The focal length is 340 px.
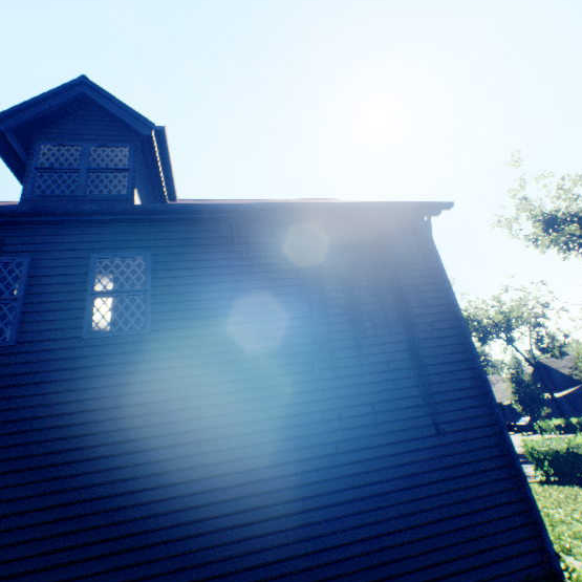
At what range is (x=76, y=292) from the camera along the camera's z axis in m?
5.75

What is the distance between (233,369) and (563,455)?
18.1 m

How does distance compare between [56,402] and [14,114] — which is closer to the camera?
[56,402]

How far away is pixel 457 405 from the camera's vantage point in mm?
6270

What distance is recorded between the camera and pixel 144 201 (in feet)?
26.1

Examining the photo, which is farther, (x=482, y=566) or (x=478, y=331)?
(x=478, y=331)

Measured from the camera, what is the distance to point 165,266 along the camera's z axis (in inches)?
246

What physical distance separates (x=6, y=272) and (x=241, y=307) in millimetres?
4308

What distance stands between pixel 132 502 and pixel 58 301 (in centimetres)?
339

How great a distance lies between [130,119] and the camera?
7.13 metres

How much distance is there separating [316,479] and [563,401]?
45.7m

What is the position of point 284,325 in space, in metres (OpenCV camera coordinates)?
(-0.12, 0.63, 6.24)

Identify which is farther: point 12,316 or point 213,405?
point 12,316

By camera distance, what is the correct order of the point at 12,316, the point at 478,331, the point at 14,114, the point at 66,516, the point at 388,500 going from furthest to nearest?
the point at 478,331 > the point at 12,316 > the point at 14,114 > the point at 388,500 > the point at 66,516

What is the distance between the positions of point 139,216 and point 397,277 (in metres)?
5.38

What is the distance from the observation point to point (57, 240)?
605 cm

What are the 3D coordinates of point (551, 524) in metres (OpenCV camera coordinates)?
(5.64, 5.06, 7.60)

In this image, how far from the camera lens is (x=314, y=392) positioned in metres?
5.86

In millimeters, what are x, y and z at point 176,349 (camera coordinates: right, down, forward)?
(-1942, 987, 5698)

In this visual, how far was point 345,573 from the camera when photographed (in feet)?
16.2

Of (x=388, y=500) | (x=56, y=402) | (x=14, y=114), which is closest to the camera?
(x=56, y=402)

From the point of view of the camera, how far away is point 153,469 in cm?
497

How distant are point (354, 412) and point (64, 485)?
4423 millimetres
